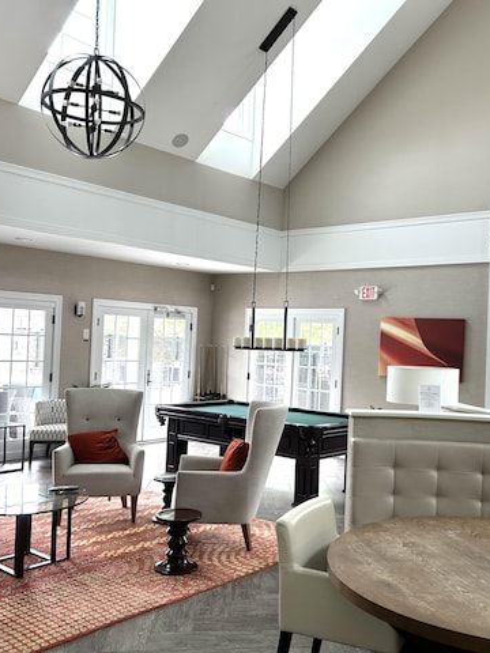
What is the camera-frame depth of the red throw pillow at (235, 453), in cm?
474.2
